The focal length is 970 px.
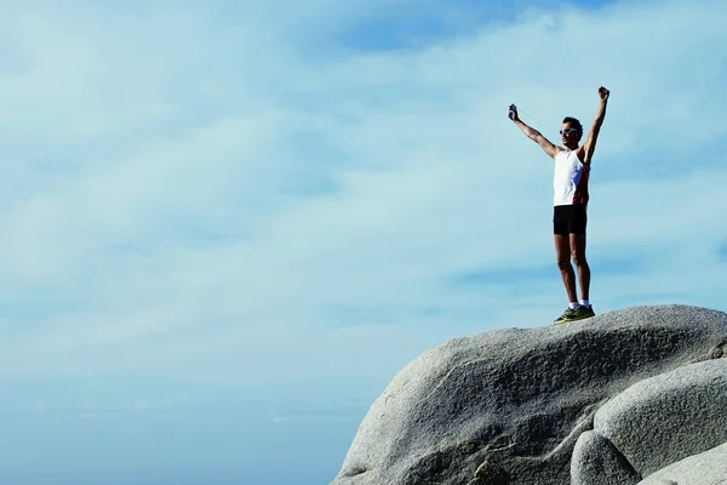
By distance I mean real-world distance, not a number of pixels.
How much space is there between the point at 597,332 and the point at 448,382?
5.58 feet

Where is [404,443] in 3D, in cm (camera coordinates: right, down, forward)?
(43, 210, 1016)

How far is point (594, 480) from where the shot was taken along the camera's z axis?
946cm

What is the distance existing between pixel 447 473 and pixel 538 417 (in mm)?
1122

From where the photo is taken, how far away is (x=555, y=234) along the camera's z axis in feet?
38.6

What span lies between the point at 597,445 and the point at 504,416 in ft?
3.44

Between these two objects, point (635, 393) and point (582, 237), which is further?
point (582, 237)

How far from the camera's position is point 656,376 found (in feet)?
32.7

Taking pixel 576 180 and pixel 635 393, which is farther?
pixel 576 180

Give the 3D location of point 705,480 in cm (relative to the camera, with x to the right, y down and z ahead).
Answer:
(291, 202, 823)

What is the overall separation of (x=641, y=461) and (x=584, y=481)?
0.60m

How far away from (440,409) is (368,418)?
3.06 feet

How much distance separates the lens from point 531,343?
1049 centimetres

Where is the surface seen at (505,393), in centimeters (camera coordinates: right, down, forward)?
(151, 160, 1028)

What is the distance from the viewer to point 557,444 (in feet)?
33.0

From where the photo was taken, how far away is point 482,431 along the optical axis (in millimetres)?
10102

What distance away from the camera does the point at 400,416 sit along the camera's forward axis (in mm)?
10352

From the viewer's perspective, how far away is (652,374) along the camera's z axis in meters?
10.3

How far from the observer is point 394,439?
10211 millimetres

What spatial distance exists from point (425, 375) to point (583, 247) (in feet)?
8.60
